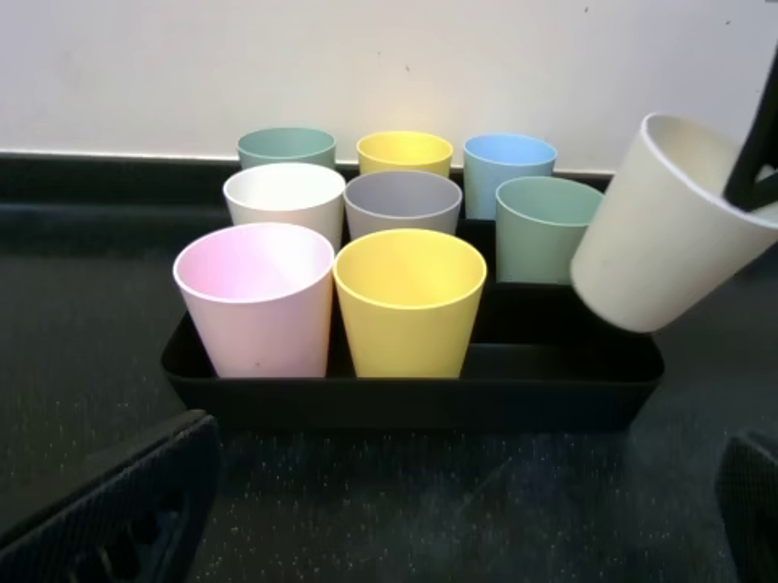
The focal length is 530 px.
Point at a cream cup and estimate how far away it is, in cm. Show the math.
Location: (673, 227)
Edges: (612, 183), (725, 280)
Span in the image = √((725 − 612)² + (280 − 183)²) = 149 px
Real span ≈ 6.2 cm
Distance from the camera = focal length × real span ÷ span in the image = 530 × 6.2 ÷ 149 = 22.1 cm
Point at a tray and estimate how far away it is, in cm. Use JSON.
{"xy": [420, 397], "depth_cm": 26.4}
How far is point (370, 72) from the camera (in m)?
0.434
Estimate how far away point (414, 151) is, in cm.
44.7
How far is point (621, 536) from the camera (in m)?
0.239
